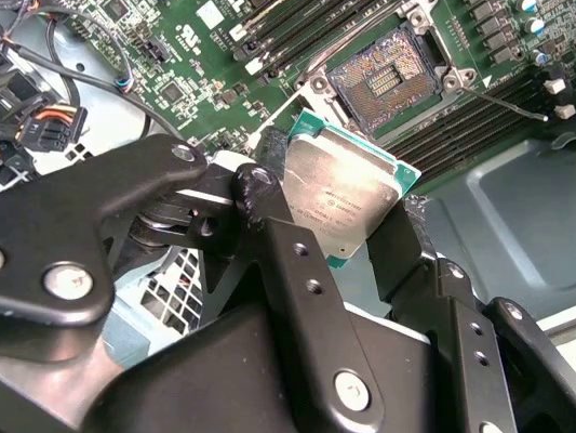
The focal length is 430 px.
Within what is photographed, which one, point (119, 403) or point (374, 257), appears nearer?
point (119, 403)

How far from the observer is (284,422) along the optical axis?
0.063 metres

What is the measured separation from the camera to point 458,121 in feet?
0.935

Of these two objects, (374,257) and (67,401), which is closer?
(67,401)

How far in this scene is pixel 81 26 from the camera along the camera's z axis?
10.50 inches

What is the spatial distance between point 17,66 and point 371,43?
0.203 metres

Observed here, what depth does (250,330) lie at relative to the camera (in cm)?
7.5

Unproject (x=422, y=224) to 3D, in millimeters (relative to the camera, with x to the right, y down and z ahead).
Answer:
(44, 3, 139)

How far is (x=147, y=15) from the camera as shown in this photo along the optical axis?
26.3 centimetres

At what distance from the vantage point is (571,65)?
26.1 cm

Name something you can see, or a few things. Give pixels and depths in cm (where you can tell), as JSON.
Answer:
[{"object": "cpu", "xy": [343, 194], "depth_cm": 14.4}, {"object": "thin wire lever", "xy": [536, 116]}]

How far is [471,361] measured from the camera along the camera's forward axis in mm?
84

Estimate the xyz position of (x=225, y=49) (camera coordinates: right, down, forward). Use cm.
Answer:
(-4.0, -10.6, 27.1)

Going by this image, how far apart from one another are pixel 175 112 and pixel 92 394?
257 mm

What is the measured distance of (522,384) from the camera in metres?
0.100

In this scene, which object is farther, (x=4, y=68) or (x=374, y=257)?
(x=4, y=68)

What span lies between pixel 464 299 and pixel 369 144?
0.192ft

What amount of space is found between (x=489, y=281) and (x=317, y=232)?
0.412 feet
